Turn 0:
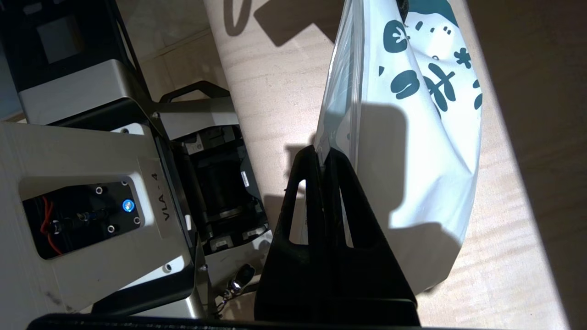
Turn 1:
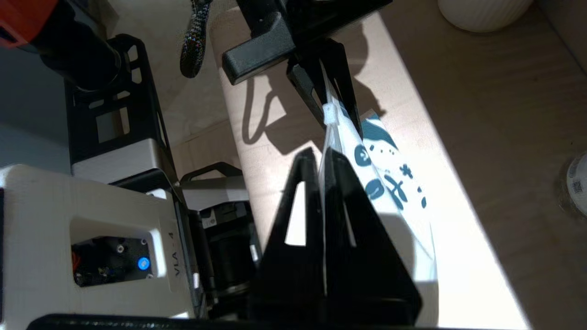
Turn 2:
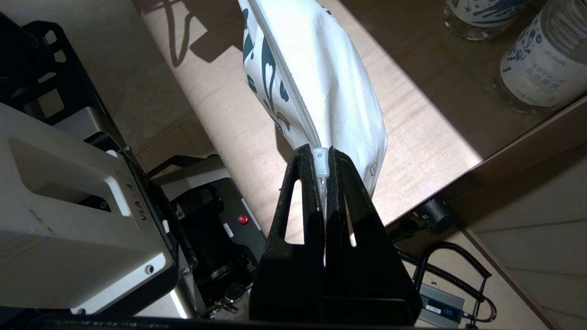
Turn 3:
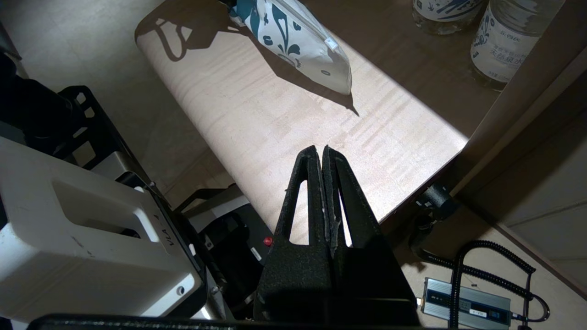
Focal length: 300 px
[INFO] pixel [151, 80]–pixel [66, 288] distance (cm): 153.4
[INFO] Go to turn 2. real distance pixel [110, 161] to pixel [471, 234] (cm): 99.1
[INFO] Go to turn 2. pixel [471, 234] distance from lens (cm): 93.0
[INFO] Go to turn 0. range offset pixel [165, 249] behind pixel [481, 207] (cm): 11.1
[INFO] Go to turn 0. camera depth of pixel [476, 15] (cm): 23.3
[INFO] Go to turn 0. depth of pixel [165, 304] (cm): 37.0
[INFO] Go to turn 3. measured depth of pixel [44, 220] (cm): 25.1
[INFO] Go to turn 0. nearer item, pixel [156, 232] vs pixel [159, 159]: pixel [156, 232]
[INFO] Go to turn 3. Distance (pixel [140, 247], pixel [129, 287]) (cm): 4.6
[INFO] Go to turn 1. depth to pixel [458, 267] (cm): 26.4
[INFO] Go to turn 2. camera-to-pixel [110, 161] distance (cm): 40.7
